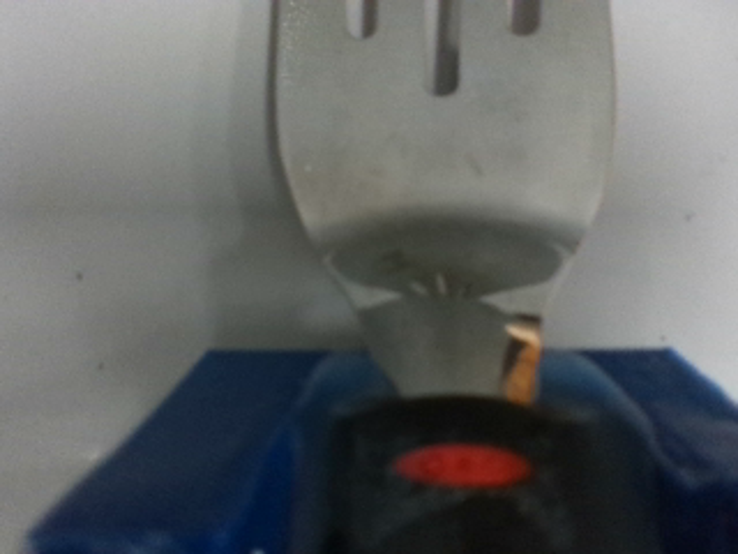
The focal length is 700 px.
From the lens, point (x=289, y=255) is about 0.181 meters away.
Measured from the camera, point (x=718, y=165) is 0.186 meters away.
Point (x=573, y=303) appears at a camera distance of 0.182 meters.
Point (x=56, y=243) and point (x=573, y=303) are 0.134 meters apart.
